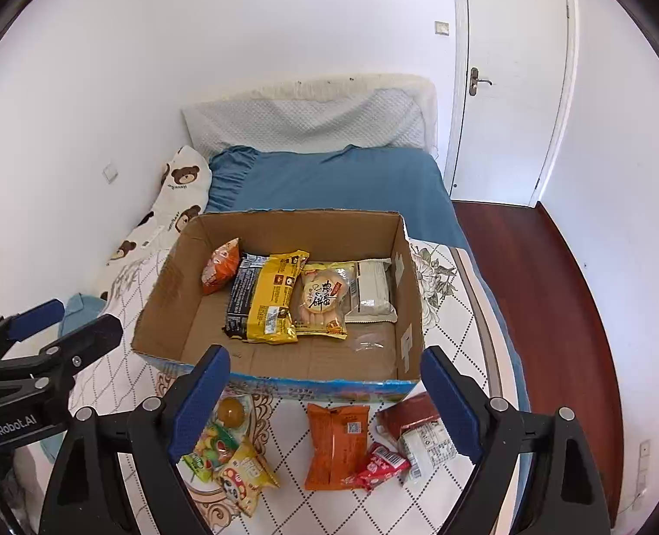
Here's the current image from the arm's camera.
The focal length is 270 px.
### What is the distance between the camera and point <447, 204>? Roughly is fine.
It's 105 cm away.

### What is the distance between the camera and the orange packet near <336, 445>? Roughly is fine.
It's 26 cm away.

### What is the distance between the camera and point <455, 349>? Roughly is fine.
It's 33 cm away.

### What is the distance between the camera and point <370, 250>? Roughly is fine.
It's 43 cm away.

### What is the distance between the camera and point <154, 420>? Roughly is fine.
It's 6 cm away.

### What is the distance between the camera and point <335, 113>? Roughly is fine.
It's 129 cm away.

